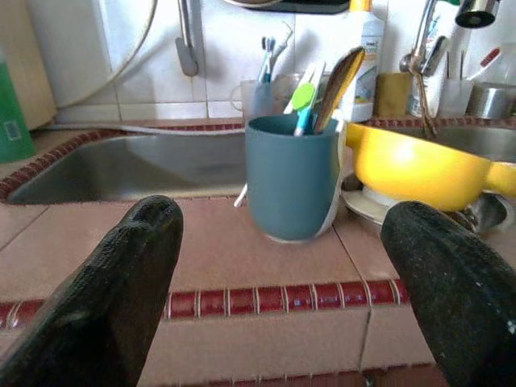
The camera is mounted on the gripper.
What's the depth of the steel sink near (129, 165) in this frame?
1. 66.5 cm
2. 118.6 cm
1
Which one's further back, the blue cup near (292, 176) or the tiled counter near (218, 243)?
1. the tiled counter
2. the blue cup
1
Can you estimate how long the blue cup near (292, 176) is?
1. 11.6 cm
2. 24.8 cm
1
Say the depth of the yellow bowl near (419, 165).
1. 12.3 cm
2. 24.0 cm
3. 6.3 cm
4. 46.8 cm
2
